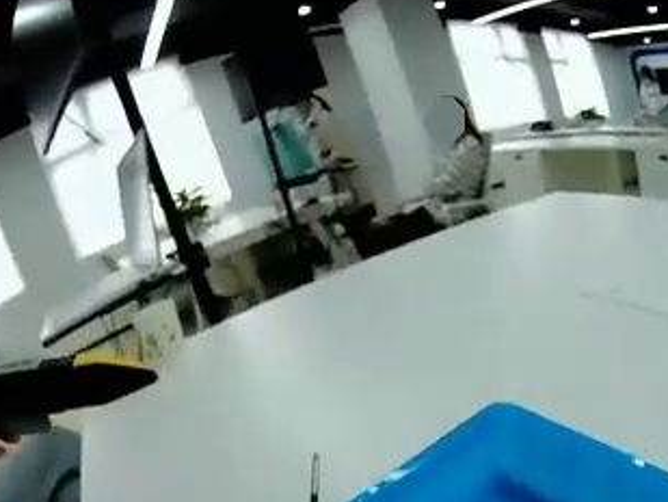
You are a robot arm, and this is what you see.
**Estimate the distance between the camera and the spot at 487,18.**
About 4.97 metres from the camera.

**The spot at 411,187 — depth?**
Roughly 4.15 metres.

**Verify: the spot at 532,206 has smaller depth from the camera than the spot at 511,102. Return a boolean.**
True

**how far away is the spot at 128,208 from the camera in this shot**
Around 0.92 metres.

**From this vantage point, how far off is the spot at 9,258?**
The camera is 3.44 metres from the spot at 9,258.

